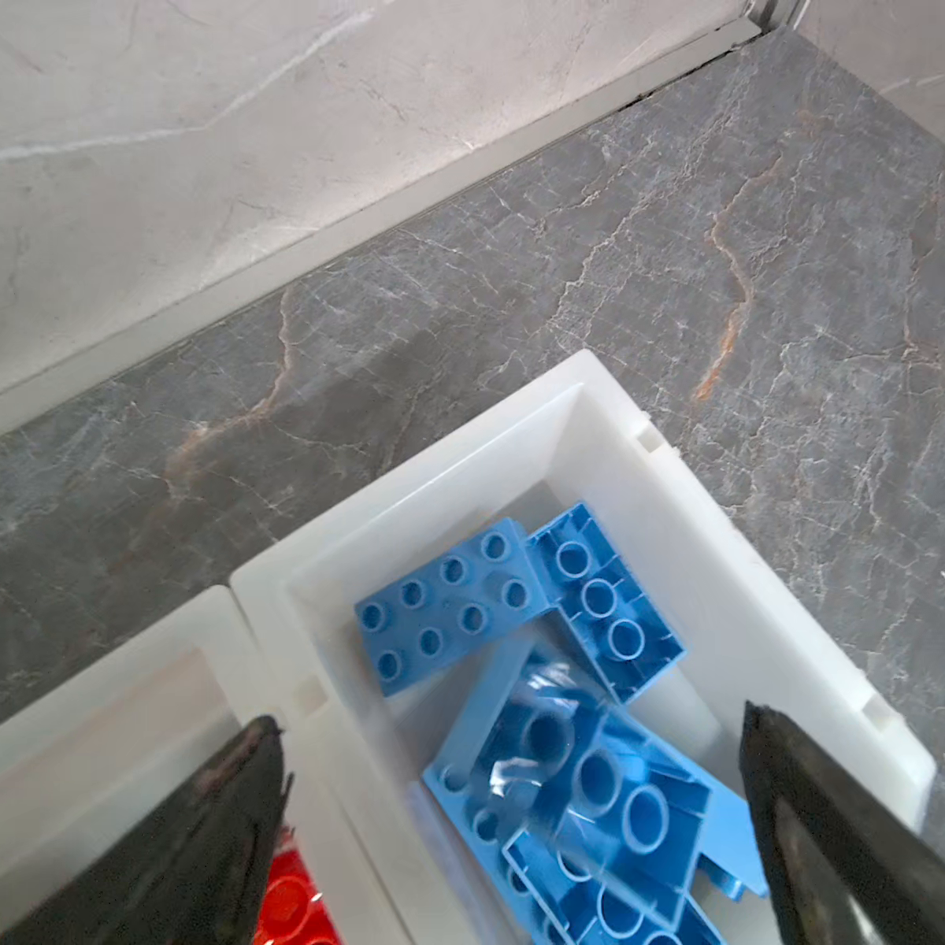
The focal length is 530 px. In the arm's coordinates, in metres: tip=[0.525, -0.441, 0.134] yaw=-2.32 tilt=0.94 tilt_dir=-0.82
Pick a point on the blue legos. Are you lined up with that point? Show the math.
Blue legos: at (442, 605)
Spot straight below the gripper: (491, 747)
Gap right in the image ≈ -0.017 m
Gap up in the image ≈ 0.040 m
Image right, in the arm's axes = (cos(yaw), sin(yaw)) = (cos(-2.32), sin(-2.32)) = (-0.681, -0.732)
Image up, in the arm's axes = (-sin(yaw), cos(yaw)) = (0.732, -0.681)
Move = gap right × image right + gap up × image up = -0.017 × (-0.681, -0.732) + 0.040 × (0.732, -0.681) = (0.041, -0.015) m
Target = tip + move = (0.525, -0.441) + (0.041, -0.015) = (0.566, -0.456) m
Distance to move = √(0.041² + (-0.015)²) = 0.044 m
Lined up (within 0.02 m)? 0.044 ≥ 0.02, so no
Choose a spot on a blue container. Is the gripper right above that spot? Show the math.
Blue container: at (720, 573)
Spot straight below the gripper: (491, 747)
Gap right in the image ≈ 0.064 m
Gap up in the image ≈ 0.042 m
Image right, in the arm's axes = (cos(yaw), sin(yaw)) = (cos(-2.32), sin(-2.32)) = (-0.681, -0.732)
Image up, in the arm's axes = (-sin(yaw), cos(yaw)) = (0.732, -0.681)
Move = gap right × image right + gap up × image up = 0.064 × (-0.681, -0.732) + 0.042 × (0.732, -0.681) = (-0.013, -0.075) m
Target = tip + move = (0.525, -0.441) + (-0.013, -0.075) = (0.512, -0.516) m
Distance to move = √((-0.013)² + (-0.075)²) = 0.076 m
Lined up (within 0.02 m)? 0.076 ≥ 0.02, so no
